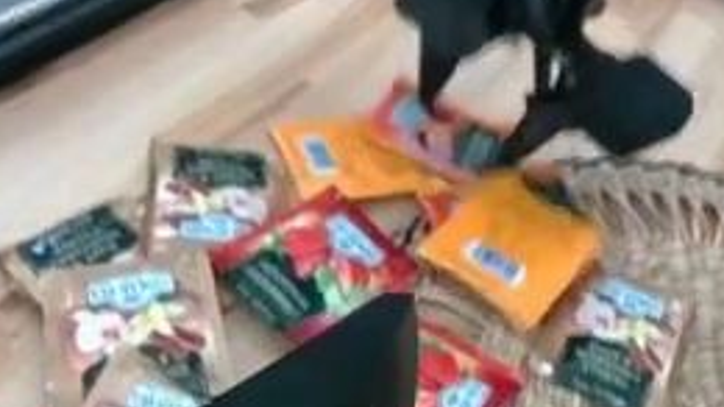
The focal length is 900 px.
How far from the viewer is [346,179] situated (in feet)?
1.49

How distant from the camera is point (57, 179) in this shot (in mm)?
437

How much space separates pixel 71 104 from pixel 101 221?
80 mm

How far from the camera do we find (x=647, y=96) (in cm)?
39.4

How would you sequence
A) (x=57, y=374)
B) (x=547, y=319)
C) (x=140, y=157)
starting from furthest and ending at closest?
(x=140, y=157) > (x=547, y=319) > (x=57, y=374)

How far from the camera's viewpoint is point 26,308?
1.279 ft

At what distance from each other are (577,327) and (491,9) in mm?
149

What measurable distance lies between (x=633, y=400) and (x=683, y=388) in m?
0.03

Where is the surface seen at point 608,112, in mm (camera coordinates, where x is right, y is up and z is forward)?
(111, 41, 392)

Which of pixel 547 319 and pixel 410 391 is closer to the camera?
pixel 410 391

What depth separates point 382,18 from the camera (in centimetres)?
56.9

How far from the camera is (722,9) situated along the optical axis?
652mm

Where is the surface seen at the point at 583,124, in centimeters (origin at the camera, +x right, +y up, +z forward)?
(10.2, 3.6, 40.3)

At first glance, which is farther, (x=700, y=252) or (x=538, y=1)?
(x=700, y=252)

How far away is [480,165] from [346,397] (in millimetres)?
409

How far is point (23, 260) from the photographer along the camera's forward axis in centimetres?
40.3

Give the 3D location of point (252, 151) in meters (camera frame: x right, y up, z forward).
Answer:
(-0.052, 0.026, 0.468)

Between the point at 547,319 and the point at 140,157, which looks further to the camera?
the point at 140,157

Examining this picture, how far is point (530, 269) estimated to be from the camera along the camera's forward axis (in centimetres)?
42.3

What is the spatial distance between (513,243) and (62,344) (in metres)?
0.20

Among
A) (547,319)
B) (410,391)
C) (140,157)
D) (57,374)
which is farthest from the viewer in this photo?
(140,157)

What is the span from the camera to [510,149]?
0.47m

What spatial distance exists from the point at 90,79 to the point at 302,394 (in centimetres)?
43.3
